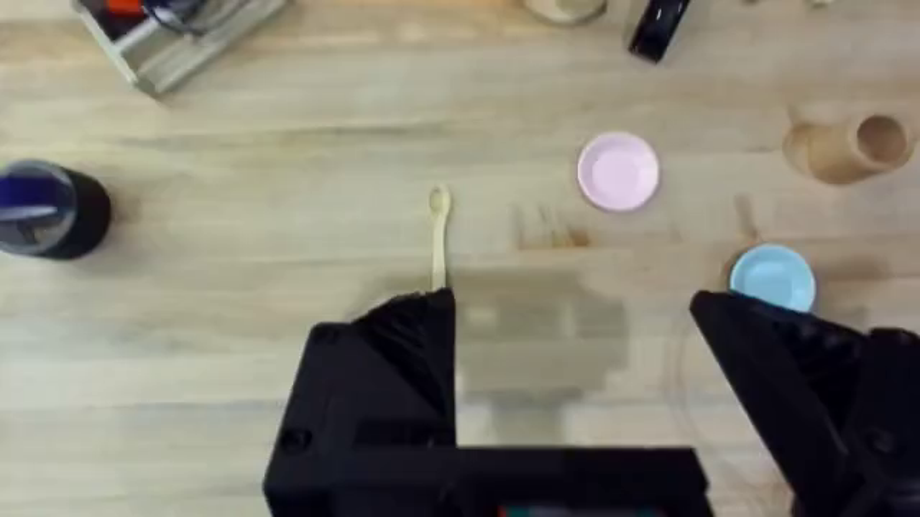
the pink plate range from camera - 52.1 cm
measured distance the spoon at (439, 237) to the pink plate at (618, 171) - 19.1 cm
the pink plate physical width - 8.0 cm
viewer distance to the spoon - 52.5 cm
